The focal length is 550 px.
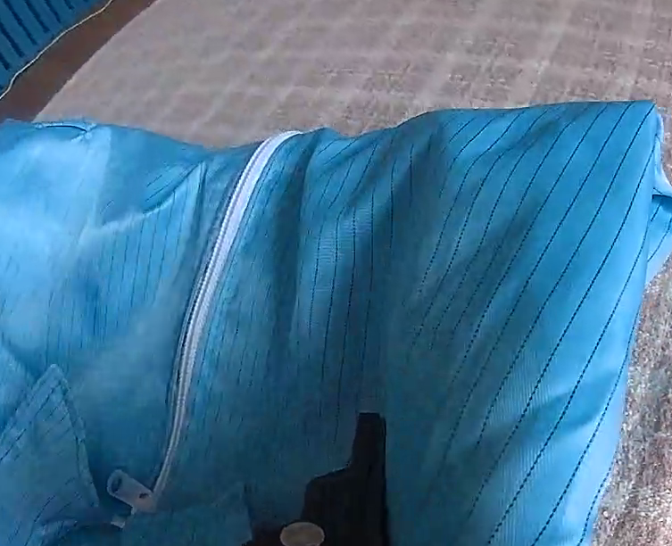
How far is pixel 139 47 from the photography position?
0.489m

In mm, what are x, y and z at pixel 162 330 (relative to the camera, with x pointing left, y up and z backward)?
(58, -19, -176)

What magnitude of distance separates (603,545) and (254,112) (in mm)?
292

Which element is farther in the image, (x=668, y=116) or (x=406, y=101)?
(x=406, y=101)

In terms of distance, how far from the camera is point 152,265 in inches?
7.15

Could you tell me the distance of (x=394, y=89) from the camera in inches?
11.42

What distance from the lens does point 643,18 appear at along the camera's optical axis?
0.872 ft

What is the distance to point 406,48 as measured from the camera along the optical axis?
311mm

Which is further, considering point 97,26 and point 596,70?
point 97,26

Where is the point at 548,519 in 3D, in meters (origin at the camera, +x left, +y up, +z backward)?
(-0.028, -0.034, -0.065)

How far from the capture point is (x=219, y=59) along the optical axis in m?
0.392

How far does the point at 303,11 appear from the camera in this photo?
15.43 inches

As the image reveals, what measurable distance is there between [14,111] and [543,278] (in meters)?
1.581

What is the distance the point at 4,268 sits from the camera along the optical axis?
0.179 metres

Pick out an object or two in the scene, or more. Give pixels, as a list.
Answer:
- white zipper (208,281)

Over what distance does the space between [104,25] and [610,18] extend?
154.8 cm

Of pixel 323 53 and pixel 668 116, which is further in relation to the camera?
pixel 323 53

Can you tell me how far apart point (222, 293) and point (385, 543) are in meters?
0.106
